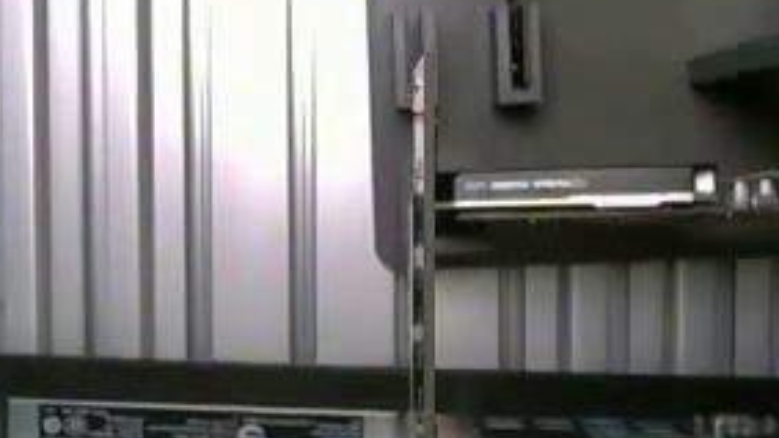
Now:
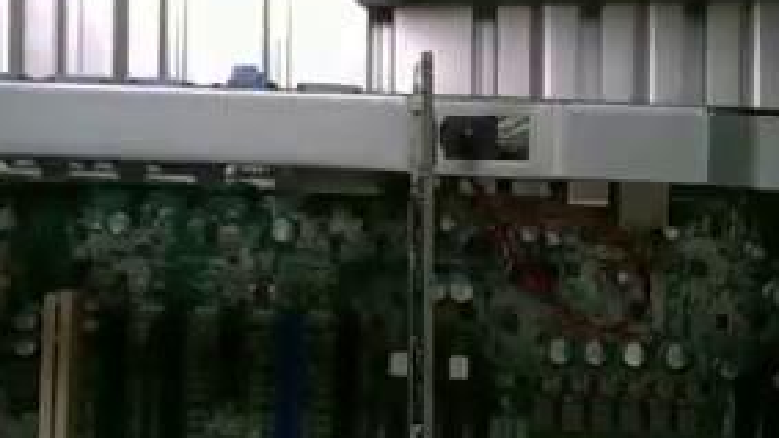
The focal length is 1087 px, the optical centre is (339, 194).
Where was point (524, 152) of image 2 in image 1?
out of view
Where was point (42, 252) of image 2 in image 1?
out of view
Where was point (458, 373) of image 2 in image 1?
out of view
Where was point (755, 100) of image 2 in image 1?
out of view
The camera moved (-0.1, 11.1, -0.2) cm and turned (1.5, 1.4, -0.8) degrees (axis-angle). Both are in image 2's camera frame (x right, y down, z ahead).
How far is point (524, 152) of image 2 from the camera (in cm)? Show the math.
In image 1: out of view, so can't triangulate
Estimated depth ~ 24.1 cm
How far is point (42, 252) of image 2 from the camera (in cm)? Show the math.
In image 1: out of view, so can't triangulate
Estimated depth ~ 39.3 cm
